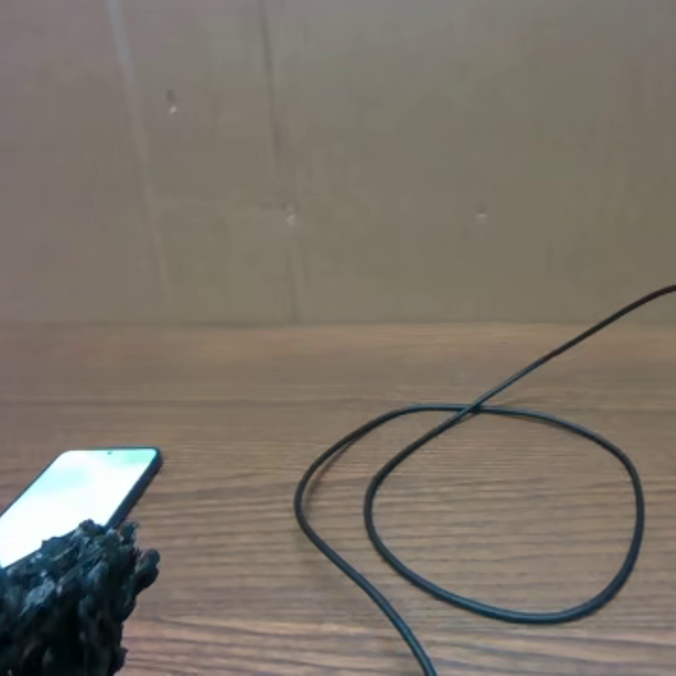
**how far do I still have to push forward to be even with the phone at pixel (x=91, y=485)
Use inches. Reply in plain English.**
9.8 inches from the fingertips.

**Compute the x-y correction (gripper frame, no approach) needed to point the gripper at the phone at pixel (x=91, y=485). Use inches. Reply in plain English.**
Shift 8.9 inches to the left and 7.3 inches down.

